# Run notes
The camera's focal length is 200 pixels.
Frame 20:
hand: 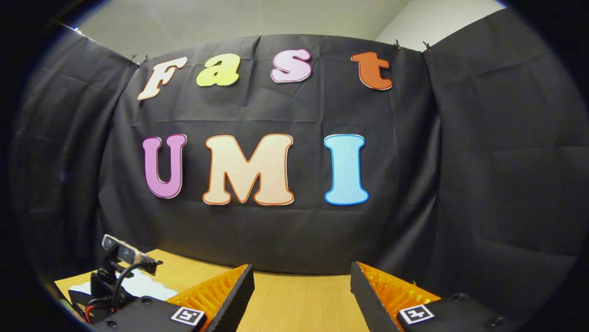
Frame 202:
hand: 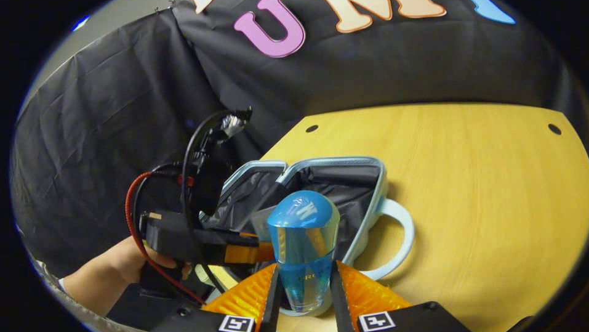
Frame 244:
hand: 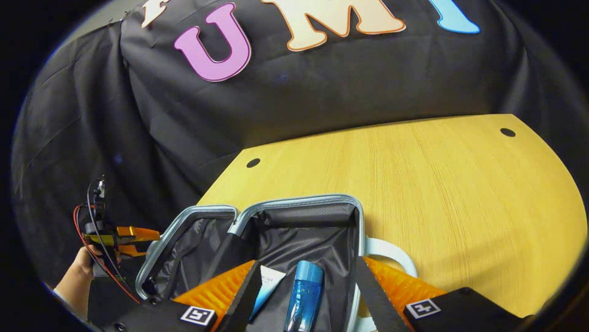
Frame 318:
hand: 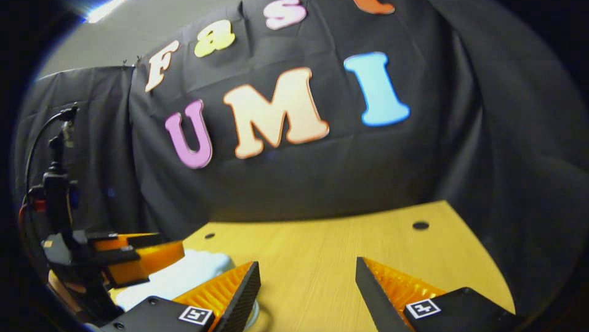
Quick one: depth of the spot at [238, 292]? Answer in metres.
0.092 m
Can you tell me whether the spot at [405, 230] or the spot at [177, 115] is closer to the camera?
The spot at [405, 230]
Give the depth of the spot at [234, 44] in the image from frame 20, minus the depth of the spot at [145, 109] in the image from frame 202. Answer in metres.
0.262 m
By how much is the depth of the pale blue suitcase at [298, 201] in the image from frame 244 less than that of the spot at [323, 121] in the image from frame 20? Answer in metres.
0.485 m
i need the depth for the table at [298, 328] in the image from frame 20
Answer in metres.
0.371 m
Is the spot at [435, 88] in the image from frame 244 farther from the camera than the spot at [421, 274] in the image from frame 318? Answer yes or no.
Yes
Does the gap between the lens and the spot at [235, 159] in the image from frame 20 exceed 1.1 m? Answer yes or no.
No
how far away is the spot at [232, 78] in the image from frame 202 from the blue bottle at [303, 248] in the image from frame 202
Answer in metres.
0.982 m
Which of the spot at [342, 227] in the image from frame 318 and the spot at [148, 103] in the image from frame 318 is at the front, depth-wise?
The spot at [342, 227] in the image from frame 318
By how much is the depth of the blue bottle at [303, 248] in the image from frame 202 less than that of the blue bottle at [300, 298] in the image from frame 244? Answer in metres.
0.134 m
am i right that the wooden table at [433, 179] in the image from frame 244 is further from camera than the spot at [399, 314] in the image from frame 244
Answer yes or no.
Yes
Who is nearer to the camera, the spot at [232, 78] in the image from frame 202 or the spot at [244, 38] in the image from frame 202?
The spot at [244, 38] in the image from frame 202
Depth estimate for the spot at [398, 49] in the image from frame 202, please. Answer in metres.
0.439 m
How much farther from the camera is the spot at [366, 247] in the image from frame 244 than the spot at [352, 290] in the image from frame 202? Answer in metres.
0.156 m
